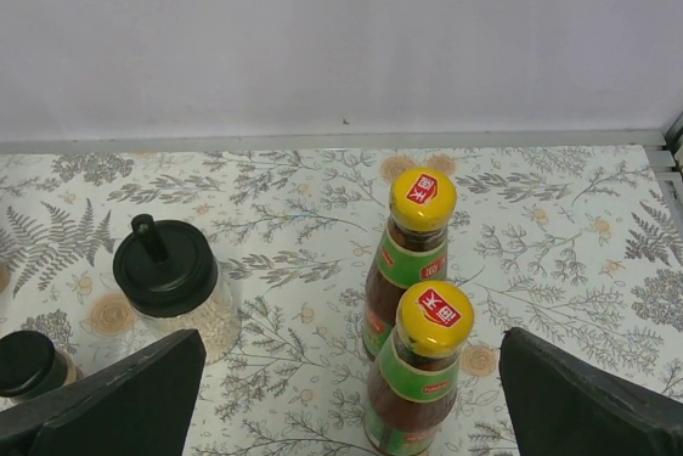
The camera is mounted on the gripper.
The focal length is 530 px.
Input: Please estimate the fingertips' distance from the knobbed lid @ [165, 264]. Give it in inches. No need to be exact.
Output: ~8 in.
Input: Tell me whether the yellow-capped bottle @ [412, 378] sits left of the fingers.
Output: No.
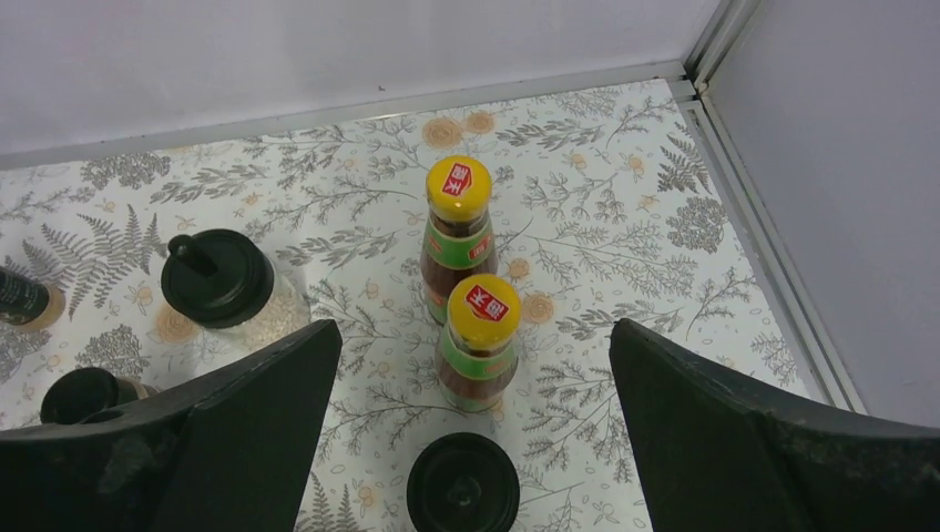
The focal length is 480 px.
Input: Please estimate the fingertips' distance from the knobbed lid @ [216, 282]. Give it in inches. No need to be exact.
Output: ~9 in.
